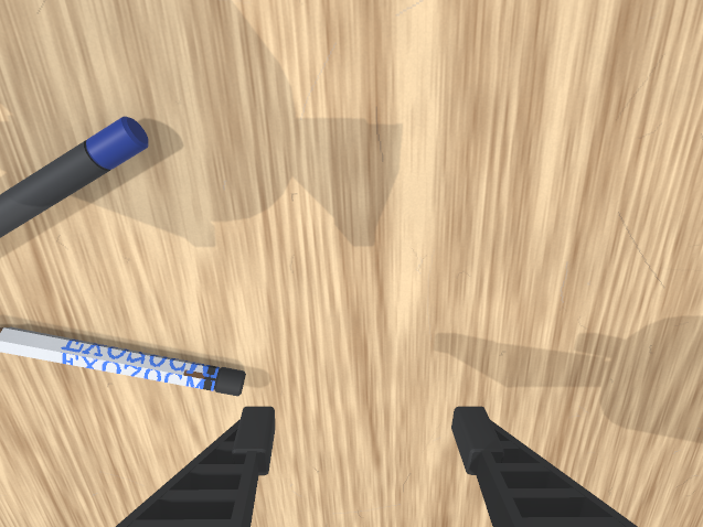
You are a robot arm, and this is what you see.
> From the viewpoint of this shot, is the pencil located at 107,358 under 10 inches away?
Yes.
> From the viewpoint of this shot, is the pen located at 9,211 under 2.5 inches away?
No.
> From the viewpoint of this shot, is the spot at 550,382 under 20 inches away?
Yes.
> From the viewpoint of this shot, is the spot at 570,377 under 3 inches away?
No.
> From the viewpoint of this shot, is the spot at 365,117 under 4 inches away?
No.
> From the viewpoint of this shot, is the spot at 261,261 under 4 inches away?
No.
